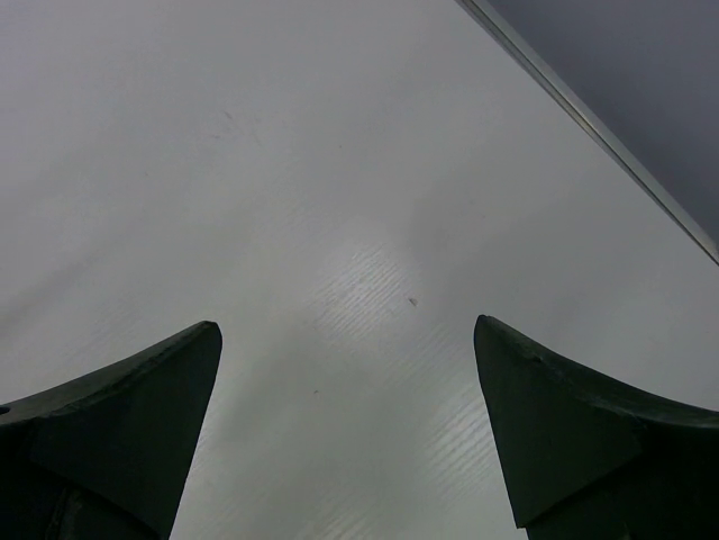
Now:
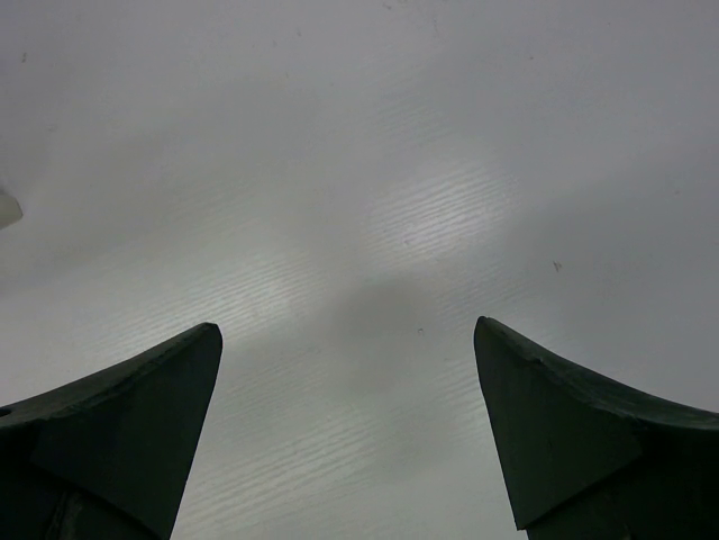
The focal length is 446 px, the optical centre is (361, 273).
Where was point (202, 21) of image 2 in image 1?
[59, 185]
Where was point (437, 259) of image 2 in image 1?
[312, 326]
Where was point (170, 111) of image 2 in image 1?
[44, 267]
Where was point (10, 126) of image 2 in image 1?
out of view
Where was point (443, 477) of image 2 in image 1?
[376, 522]
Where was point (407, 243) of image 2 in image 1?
[283, 320]
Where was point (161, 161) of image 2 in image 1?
[43, 312]
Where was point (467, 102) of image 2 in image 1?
[301, 193]
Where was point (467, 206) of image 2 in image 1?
[325, 274]
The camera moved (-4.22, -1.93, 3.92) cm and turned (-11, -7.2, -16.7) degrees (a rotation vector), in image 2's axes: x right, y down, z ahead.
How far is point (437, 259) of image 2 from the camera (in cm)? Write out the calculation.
In image 1: (312, 326)
Lens distortion: small
With the camera's turn undone = (312, 326) rotated by (11, 7.2, 16.7) degrees = (367, 233)
Shift in x = 367 - 437 = -70 px
Pixels from centre = 367 - 361 = 6 px
Depth = (focal length × move right - pixels from centre × move ahead) / shift = (446 × (-4.22) - 6 × 3.92) / (-70) = (-1882.12 - 23.52) / (-70) = -1905.64 / (-70) = 27.2 cm
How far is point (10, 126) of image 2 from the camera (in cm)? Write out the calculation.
In image 1: out of view, so can't triangulate
Estimated depth ≈ 28.7 cm
